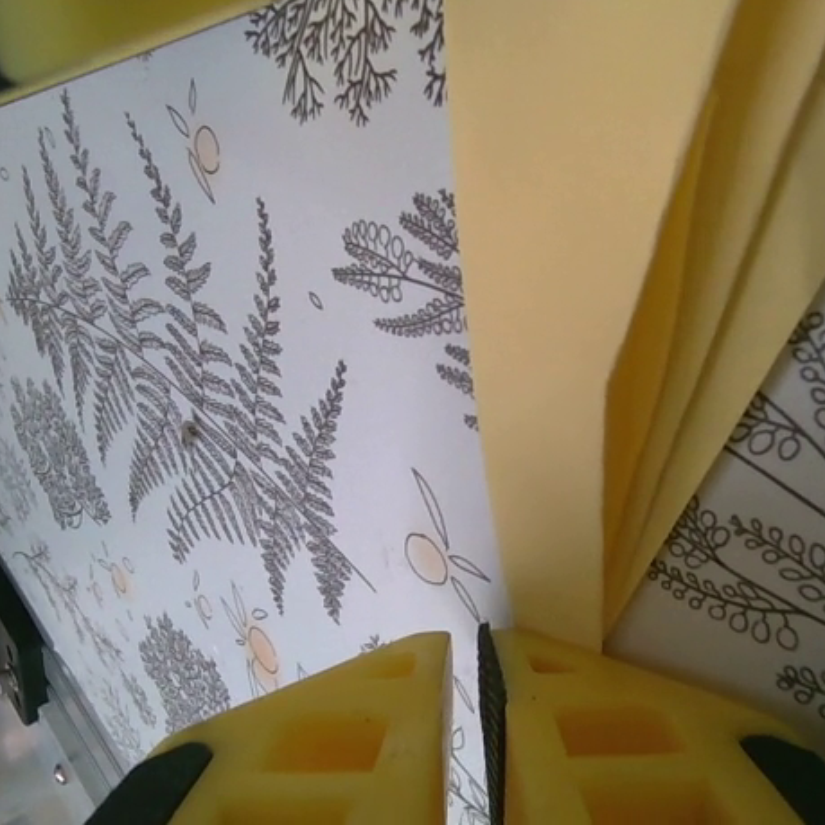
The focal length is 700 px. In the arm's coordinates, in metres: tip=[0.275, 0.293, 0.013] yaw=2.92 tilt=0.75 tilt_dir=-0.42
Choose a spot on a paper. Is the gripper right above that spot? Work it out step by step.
Paper: pixel (558, 266)
Where the gripper would land: (494, 645)
Offset right in the picture ≈ 0.011 m
Offset up in the picture ≈ 0.052 m
Picture right, in the arm's axes = (cos(yaw), sin(yaw)) = (cos(2.92), sin(2.92)) = (-0.976, 0.220)
Picture up, in the arm's axes = (-sin(yaw), cos(yaw)) = (-0.220, -0.976)
Move = offset right × picture right + offset up × picture up = 0.011 × (-0.976, 0.220) + 0.052 × (-0.220, -0.976) = (-0.022, -0.048) m
New position = tip + move = (0.275, 0.293) + (-0.022, -0.048) = (0.253, 0.245) m
Distance to move = √((-0.022)² + (-0.048)²) = 0.053 m
Lined up (within 0.02 m)? 0.053 ≥ 0.02, so no
